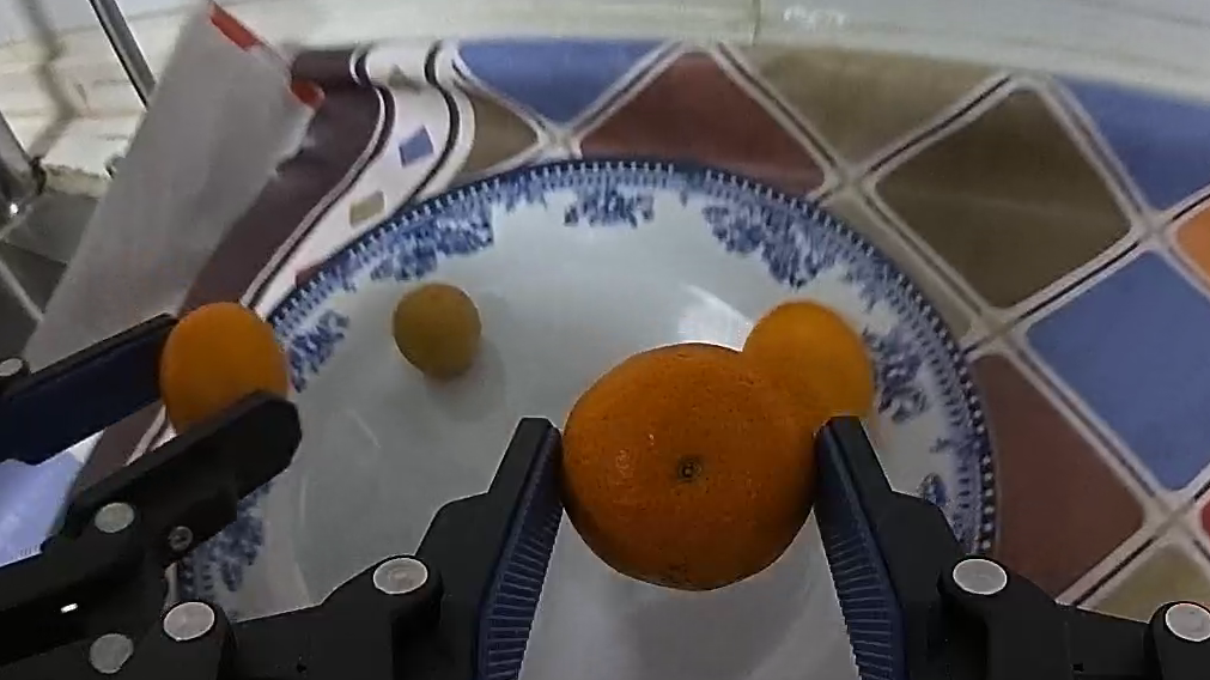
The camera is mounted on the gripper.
Real-world size, the small yellow round fruit near (435, 323) vs the large round orange near (687, 459): the larger one is the large round orange.
Relative to the large round orange near (687, 459), the small yellow round fruit near (435, 323) is on the left in the image.
depth from camera, the small yellow round fruit near (435, 323) vs the large round orange near (687, 459): farther
